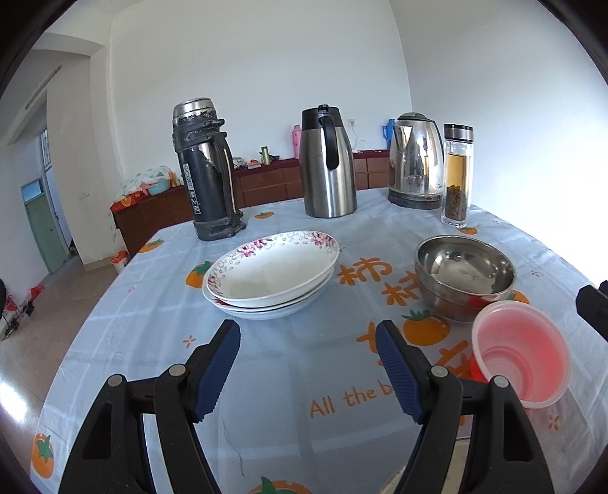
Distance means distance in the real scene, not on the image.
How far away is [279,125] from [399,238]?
2288mm

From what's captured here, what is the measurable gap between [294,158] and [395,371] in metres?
2.483

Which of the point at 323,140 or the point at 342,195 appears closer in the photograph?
the point at 323,140

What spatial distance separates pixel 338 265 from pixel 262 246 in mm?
122

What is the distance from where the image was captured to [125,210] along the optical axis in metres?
1.930

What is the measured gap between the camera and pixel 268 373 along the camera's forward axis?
20.5cm

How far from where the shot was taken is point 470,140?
12.90 inches

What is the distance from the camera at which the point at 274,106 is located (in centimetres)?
204.6

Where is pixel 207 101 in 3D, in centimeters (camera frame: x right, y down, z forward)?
(-21.8, -35.4, 39.2)

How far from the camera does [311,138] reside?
0.465 meters

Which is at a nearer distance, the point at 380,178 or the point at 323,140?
the point at 323,140

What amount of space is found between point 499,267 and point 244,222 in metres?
0.549

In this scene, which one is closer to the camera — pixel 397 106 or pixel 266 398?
pixel 266 398

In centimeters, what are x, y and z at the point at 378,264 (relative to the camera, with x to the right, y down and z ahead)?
(10.7, 0.5, 33.9)

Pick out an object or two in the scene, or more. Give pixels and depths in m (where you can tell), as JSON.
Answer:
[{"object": "kettle", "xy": [416, 159], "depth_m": 0.497}, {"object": "tablecloth", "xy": [152, 315], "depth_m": 0.293}, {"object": "pink plastic bowl", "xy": [523, 361]}, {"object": "steel jug", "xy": [328, 163], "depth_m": 0.441}, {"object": "tea bottle", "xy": [458, 177], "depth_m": 0.380}, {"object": "black flask", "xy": [206, 174], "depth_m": 0.443}]

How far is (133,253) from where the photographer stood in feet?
7.257

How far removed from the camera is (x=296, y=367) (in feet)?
0.684

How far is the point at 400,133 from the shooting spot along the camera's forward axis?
1.548 ft
